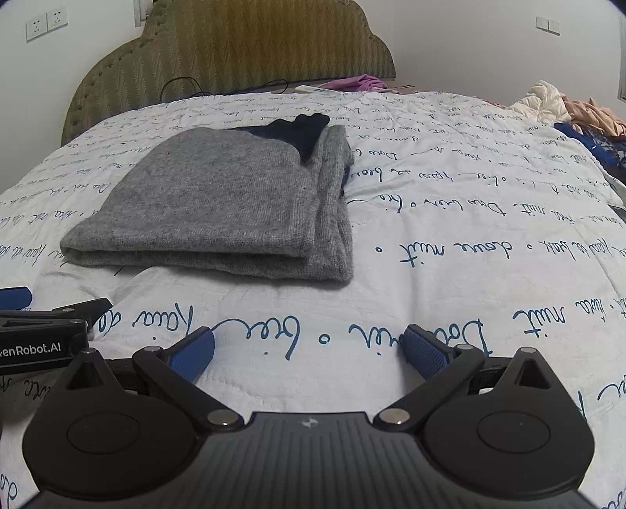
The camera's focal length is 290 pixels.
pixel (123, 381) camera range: 0.07 m
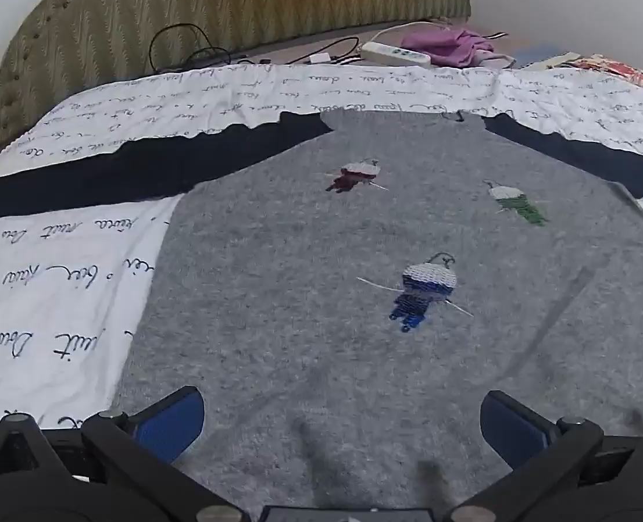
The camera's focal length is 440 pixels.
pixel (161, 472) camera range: 0.07 m
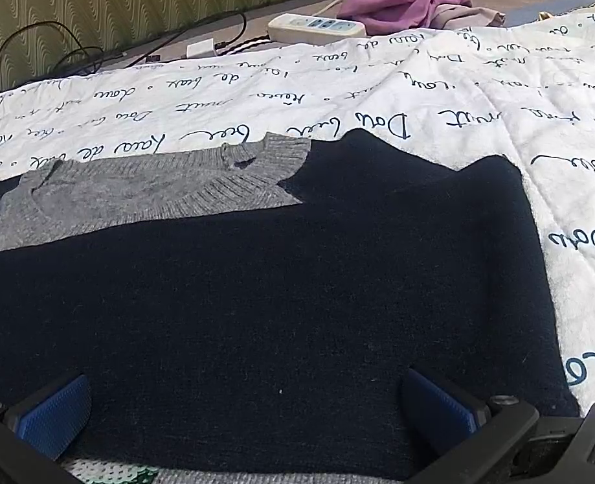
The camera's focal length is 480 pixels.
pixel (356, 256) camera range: 0.17 m
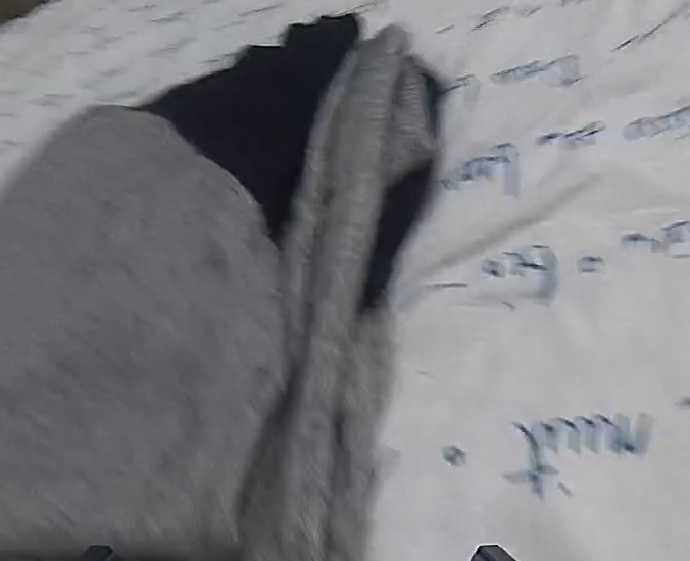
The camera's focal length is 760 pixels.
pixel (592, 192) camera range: 0.24 m
